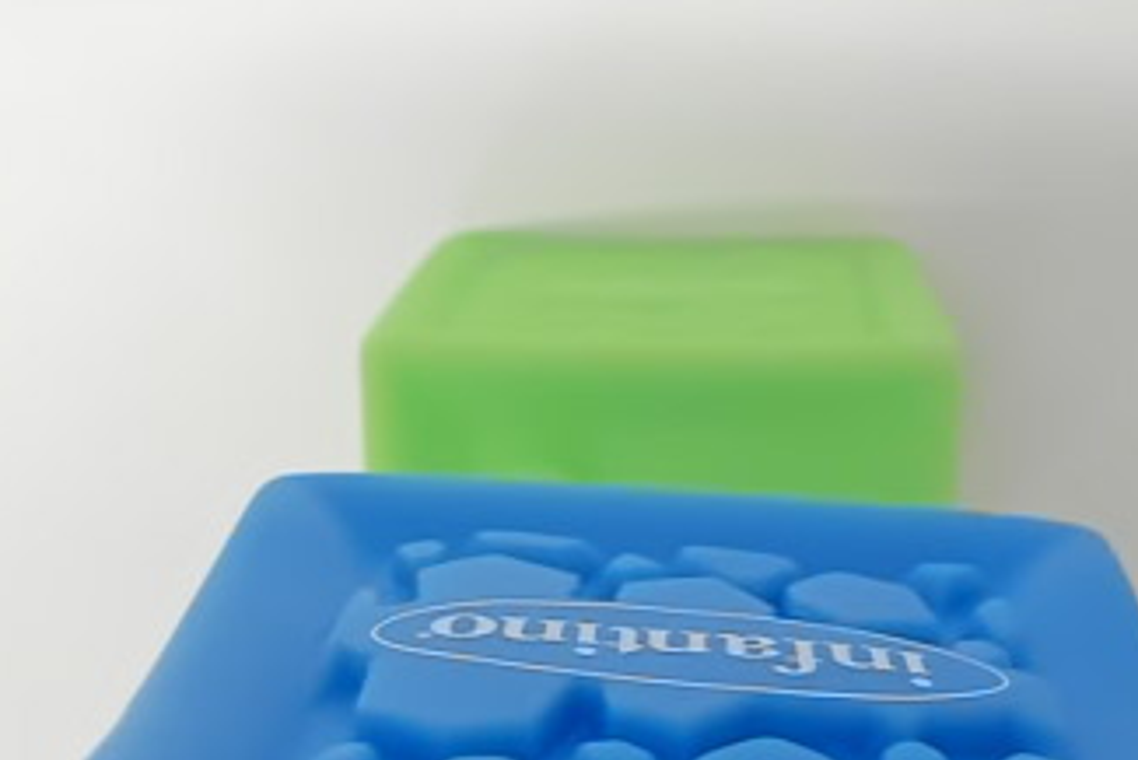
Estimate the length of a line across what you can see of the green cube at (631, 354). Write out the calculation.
True size ≈ 5.1 cm
Endpoints: (369, 338), (956, 375)
Size in pixels = √((956 - 369)² + (375 - 338)²) = 588 px
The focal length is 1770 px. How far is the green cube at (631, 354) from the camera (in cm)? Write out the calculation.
Depth = focal length × true size / size in pixels = 1770 × 5.1 / 588 = 15.4 cm
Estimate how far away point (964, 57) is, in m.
0.195
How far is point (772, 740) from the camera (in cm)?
8.1
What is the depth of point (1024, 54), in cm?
19.5
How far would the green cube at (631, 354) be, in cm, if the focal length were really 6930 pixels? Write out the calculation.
Depth = focal length × true size / size in pixels = 6930 × 5.1 / 588 = 60.1 cm
